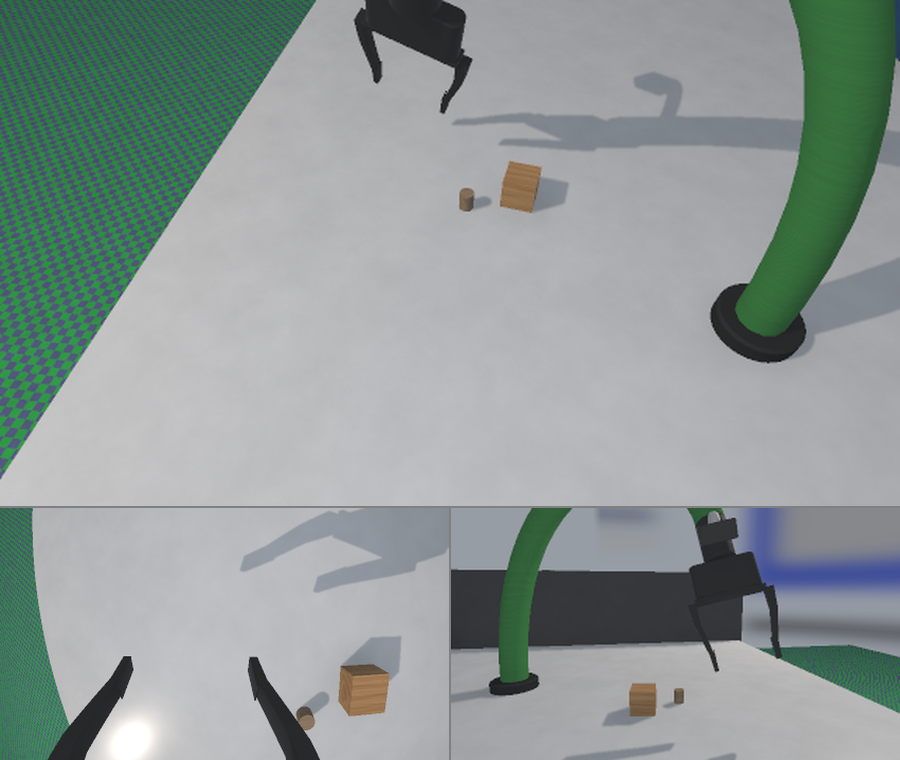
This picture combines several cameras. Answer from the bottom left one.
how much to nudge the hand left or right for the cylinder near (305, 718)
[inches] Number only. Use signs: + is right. 4.5
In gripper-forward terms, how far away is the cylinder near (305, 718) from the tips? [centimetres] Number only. 1.4
